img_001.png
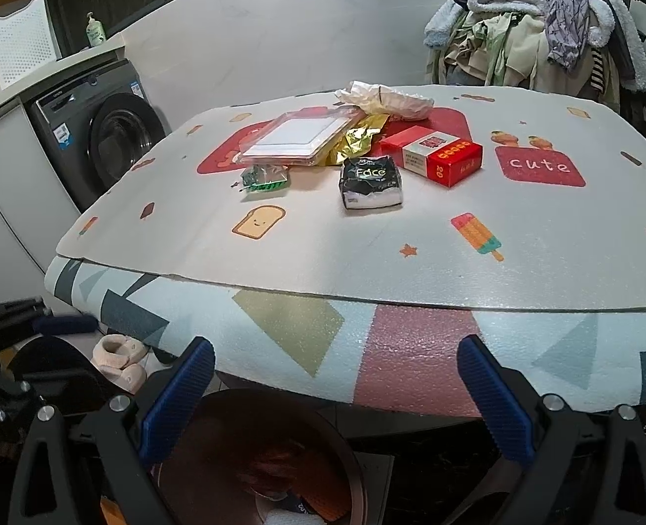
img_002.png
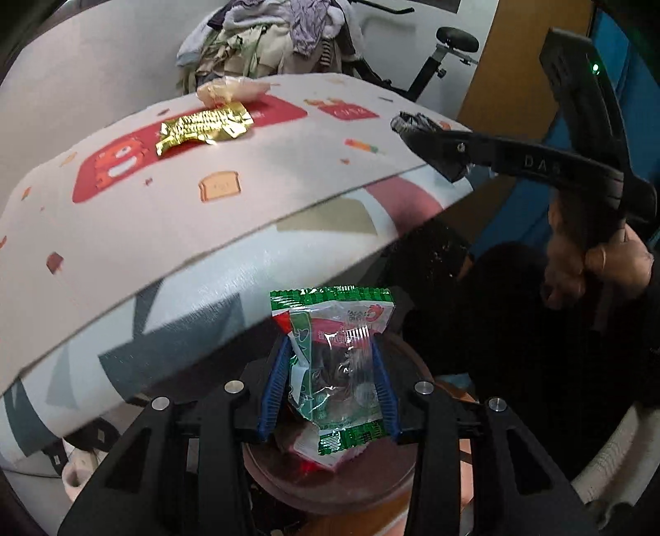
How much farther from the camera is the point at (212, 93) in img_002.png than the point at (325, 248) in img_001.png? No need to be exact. 4 centimeters
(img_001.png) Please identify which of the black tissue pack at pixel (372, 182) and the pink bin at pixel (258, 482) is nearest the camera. the black tissue pack
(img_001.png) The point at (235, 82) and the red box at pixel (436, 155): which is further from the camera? the point at (235, 82)
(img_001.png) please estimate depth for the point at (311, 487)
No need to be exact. around 35 centimeters
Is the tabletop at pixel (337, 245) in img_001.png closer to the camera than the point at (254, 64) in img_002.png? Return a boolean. true
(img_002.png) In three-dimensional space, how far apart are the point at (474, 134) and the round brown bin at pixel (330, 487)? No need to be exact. around 50 centimeters
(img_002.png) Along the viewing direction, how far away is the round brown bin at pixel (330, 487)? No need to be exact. around 32 centimeters
